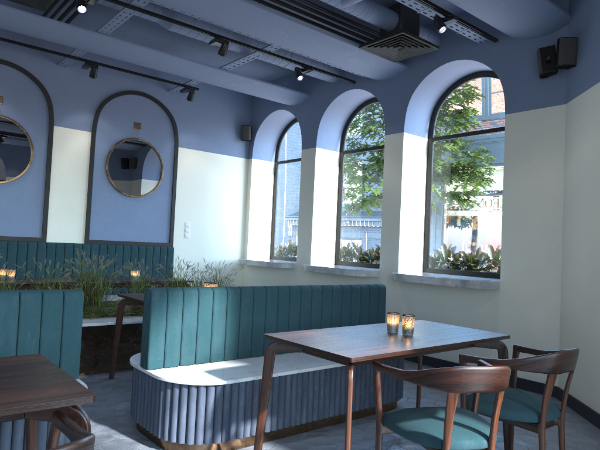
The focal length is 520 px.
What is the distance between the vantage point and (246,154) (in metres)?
8.77

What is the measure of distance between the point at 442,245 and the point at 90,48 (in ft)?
15.4

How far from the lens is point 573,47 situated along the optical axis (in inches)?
180

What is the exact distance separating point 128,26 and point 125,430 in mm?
5034

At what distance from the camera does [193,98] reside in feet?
24.6

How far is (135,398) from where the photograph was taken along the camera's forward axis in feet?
11.0

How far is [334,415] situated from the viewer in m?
3.69

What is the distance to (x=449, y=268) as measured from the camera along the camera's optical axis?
621 cm

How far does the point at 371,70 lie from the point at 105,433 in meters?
4.75

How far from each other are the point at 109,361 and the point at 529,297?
3.99m

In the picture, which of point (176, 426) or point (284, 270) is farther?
point (284, 270)

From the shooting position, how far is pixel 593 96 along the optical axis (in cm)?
424

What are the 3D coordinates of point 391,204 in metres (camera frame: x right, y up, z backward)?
(1.11, 0.25, -6.32)

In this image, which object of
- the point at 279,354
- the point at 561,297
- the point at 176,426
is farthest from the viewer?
the point at 561,297

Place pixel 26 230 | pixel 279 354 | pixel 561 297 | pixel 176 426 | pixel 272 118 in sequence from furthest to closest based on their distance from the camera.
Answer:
pixel 272 118 → pixel 26 230 → pixel 561 297 → pixel 279 354 → pixel 176 426

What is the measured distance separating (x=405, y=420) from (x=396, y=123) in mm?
4510

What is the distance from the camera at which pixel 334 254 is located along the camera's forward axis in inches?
303

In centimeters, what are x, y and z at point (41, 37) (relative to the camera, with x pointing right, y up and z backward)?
(-280, 203, -562)

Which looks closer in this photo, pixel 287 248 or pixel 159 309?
pixel 159 309

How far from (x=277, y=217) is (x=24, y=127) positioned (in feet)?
13.2

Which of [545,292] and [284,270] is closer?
[545,292]

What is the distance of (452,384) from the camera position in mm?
2178

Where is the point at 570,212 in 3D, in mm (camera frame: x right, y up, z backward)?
(2391, 111, -4594)
